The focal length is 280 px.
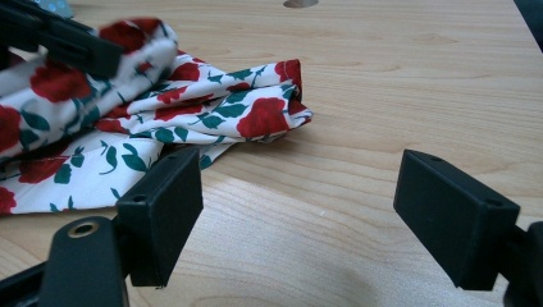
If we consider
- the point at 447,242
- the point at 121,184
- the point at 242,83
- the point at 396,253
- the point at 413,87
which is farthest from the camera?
the point at 413,87

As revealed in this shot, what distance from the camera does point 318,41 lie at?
0.959 feet

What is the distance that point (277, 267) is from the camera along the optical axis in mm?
125

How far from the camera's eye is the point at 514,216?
62 mm

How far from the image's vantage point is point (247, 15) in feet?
1.220

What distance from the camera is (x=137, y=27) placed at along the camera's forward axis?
7.86 inches

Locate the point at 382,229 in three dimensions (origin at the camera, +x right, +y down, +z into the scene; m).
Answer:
(0.053, 0.037, 0.133)

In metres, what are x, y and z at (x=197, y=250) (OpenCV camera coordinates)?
(-0.036, 0.047, 0.135)

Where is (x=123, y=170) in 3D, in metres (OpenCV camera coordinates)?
(-0.078, 0.009, 0.147)

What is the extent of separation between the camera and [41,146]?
0.188 meters

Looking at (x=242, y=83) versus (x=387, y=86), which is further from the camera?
(x=387, y=86)

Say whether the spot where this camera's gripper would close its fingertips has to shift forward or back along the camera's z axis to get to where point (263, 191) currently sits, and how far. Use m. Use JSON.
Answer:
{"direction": "forward", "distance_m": 0.044}

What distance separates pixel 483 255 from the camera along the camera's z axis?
6.6 centimetres

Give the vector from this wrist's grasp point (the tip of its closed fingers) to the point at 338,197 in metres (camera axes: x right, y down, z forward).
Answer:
(0.027, 0.017, 0.036)

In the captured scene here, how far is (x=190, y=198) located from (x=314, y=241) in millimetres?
70

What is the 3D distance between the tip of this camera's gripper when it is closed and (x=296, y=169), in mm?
54

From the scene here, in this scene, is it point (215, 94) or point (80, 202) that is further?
point (215, 94)

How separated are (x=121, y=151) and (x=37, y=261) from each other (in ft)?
0.217

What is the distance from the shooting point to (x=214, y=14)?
0.389 m

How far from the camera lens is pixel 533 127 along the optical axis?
172 millimetres

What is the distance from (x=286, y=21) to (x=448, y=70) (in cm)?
19.9

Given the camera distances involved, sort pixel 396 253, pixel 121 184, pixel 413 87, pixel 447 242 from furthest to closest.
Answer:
pixel 413 87
pixel 121 184
pixel 396 253
pixel 447 242

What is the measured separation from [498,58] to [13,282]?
320mm

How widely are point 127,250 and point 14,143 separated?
154 mm

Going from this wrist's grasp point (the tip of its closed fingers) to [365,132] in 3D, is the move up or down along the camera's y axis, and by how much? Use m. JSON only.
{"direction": "up", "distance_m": 0.020}

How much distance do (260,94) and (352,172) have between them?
0.069 m

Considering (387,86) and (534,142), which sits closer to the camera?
(534,142)
